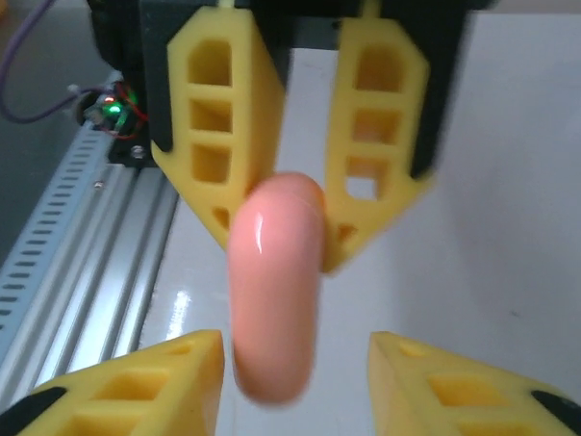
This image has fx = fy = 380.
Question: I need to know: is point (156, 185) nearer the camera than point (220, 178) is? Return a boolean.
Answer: false

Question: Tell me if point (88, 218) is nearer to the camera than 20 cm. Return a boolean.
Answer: false

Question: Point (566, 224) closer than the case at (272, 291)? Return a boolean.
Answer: false

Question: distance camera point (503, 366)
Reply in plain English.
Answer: Roughly 26.3 cm from the viewpoint.

